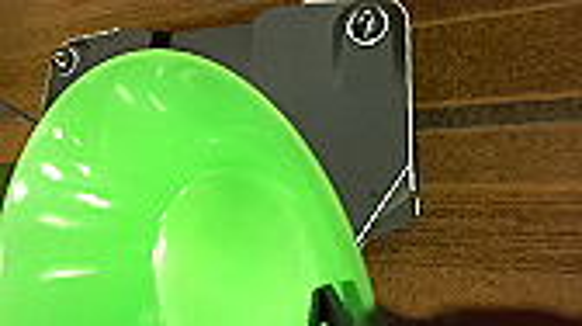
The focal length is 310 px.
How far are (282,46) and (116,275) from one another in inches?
14.20

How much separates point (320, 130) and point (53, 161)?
0.303 m

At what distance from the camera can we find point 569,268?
0.574 m

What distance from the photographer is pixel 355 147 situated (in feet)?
1.329

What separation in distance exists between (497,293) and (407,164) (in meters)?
0.418

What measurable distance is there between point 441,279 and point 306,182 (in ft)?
2.032

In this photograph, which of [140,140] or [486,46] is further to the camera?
[486,46]

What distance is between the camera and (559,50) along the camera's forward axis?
59.9 centimetres

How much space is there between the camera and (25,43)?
0.992 m

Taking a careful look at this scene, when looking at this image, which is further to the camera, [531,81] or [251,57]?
[531,81]

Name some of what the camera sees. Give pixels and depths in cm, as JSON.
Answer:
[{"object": "bright green bowl", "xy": [174, 209], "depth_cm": 18.8}]

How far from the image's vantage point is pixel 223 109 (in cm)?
15.5

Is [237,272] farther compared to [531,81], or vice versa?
[531,81]

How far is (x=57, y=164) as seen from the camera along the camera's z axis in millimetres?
172

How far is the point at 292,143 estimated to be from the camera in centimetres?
13.0

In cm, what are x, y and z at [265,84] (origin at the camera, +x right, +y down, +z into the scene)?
(-3.6, -11.1, 44.6)

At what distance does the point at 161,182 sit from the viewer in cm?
18.7

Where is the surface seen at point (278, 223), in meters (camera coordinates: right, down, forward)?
(-0.006, 0.032, 0.165)
